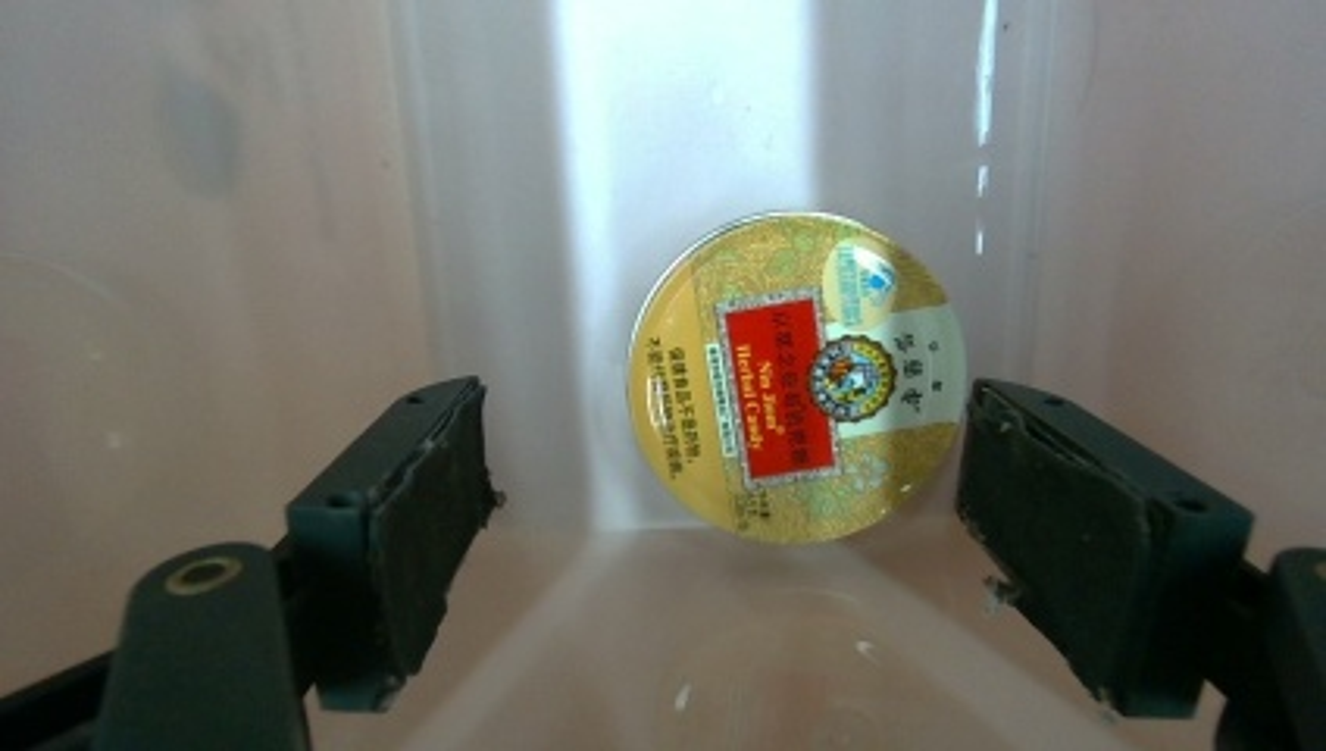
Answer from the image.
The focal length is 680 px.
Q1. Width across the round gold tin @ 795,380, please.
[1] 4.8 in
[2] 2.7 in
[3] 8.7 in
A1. [2]

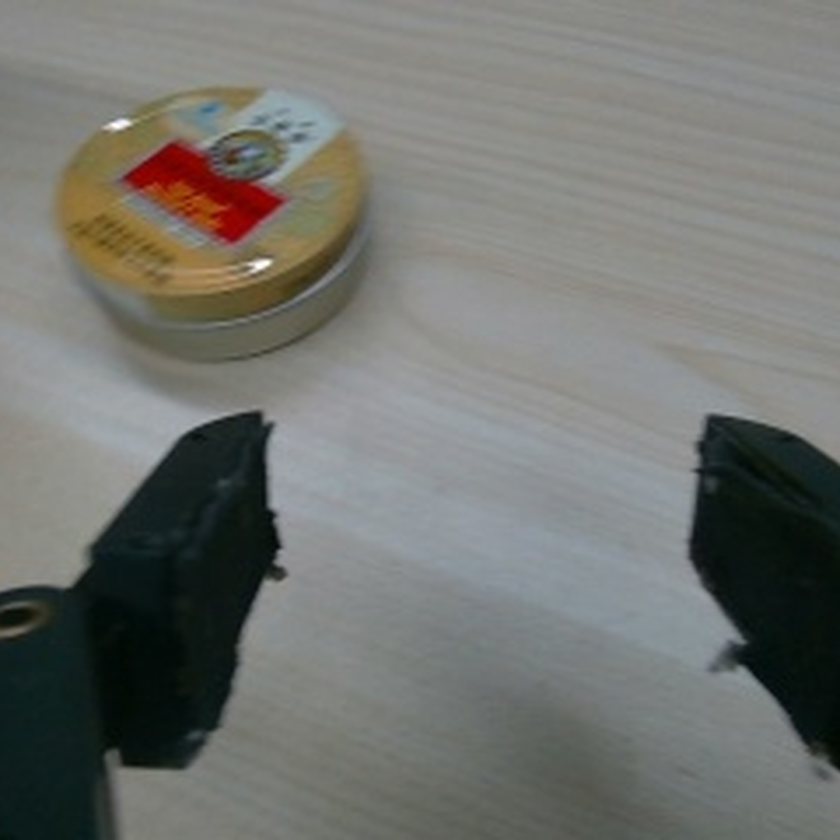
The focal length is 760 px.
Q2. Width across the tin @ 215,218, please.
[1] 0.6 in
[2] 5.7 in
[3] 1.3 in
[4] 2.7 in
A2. [4]

